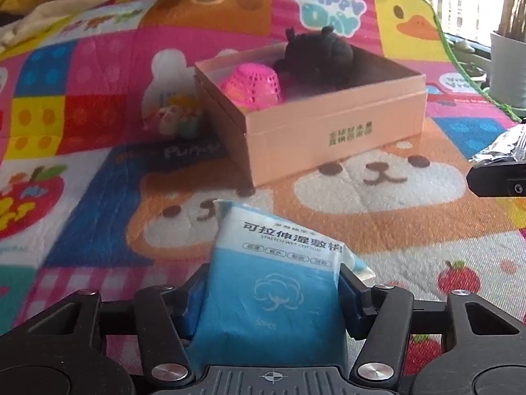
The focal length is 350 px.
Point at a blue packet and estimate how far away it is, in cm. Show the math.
Pixel: (269, 311)
Endpoints: (207, 285), (340, 310)
Apparent size = √((340 − 207)² + (310 − 285)²) = 135 px
Actual size ≈ 4.7 cm
Depth = focal length × actual size / apparent size = 350 × 4.7 / 135 = 12.2 cm
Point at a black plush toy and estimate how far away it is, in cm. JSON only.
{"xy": [318, 57], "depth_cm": 38.2}
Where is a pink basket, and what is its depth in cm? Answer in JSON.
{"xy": [251, 87], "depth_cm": 37.4}
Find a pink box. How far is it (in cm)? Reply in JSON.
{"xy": [313, 129], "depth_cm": 29.3}
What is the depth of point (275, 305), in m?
0.11
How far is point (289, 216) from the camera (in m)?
0.27
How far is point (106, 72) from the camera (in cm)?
42.2
